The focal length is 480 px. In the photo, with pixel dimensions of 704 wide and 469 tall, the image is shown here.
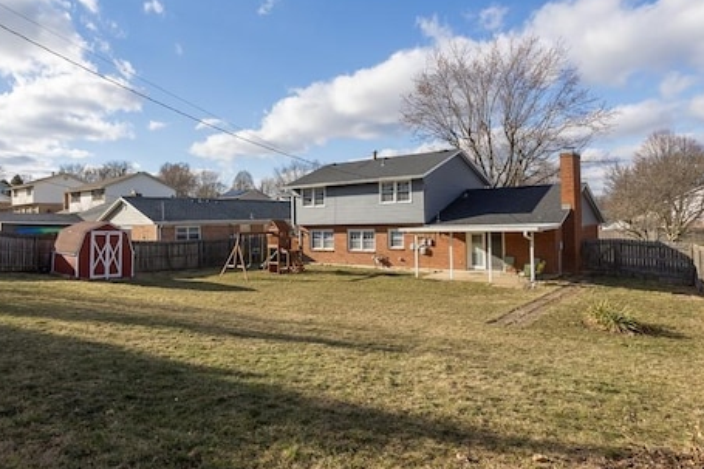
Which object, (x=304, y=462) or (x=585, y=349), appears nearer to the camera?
(x=304, y=462)

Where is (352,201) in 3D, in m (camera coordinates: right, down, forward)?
(-0.07, -1.73, 25.56)

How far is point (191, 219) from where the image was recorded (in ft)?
101

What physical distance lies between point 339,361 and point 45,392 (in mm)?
4065

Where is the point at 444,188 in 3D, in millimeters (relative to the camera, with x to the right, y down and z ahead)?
(4559, -2351, 24730)

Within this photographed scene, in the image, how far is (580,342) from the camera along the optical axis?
32.5ft

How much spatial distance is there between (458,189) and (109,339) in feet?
67.8

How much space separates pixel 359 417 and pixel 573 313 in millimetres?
9435

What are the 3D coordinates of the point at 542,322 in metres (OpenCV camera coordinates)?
(4.36, 2.03, 11.83)

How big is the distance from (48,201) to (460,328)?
59743mm

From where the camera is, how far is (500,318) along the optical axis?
40.6ft

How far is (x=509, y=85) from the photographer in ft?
105

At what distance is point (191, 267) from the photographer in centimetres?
2503

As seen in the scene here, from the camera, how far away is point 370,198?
24974 mm

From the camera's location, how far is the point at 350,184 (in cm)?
2563

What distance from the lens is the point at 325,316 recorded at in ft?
39.4

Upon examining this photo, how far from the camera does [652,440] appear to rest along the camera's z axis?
515 centimetres

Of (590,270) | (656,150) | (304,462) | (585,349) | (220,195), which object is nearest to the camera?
(304,462)

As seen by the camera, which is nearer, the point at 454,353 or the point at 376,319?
the point at 454,353

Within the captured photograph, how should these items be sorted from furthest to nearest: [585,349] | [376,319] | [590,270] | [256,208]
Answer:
[256,208] → [590,270] → [376,319] → [585,349]

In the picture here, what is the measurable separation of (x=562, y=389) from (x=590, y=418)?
42.8 inches

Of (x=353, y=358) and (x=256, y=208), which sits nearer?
(x=353, y=358)

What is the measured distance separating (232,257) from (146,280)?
6.11 metres
